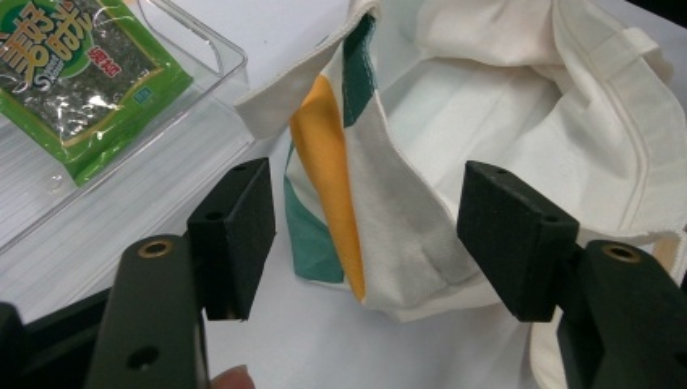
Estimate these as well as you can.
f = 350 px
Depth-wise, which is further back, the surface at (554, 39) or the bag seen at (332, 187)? surface at (554, 39)
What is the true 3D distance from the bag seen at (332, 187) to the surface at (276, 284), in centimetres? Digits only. 9.9
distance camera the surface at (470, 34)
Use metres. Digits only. 0.302
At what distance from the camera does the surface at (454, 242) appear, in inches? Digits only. 4.7
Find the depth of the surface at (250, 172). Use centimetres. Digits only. 9.8
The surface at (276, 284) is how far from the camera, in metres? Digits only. 0.232
